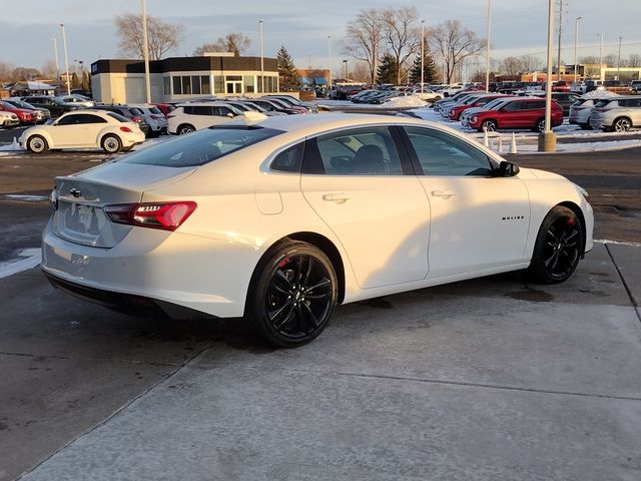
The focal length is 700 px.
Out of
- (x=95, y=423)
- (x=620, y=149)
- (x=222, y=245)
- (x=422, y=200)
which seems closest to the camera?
(x=95, y=423)

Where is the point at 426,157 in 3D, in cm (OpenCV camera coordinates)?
(86, -67, 568)

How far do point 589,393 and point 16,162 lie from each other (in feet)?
65.0

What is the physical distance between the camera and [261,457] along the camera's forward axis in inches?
133

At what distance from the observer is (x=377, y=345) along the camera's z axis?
16.3ft

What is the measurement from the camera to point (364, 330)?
5.30m

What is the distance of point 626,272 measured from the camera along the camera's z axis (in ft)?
23.2

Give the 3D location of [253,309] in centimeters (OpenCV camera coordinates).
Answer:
(-44, 45, 462)

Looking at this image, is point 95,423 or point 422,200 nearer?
point 95,423

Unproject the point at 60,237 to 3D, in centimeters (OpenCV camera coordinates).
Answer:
(-181, -2, 488)

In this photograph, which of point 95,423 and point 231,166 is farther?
point 231,166

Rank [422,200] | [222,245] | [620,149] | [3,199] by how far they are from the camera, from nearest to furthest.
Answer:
[222,245]
[422,200]
[3,199]
[620,149]

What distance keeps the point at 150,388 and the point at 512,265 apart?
3.42m

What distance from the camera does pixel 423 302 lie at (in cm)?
606

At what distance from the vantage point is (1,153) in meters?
24.1

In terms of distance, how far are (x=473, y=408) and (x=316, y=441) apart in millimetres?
963

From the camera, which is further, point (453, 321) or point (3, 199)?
point (3, 199)

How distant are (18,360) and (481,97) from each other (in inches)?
1522

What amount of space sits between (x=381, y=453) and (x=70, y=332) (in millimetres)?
2894

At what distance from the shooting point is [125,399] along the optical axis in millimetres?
4059

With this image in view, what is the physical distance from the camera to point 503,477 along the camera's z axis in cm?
320

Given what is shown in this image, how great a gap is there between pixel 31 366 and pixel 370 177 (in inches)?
107

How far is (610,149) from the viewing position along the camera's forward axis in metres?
23.6
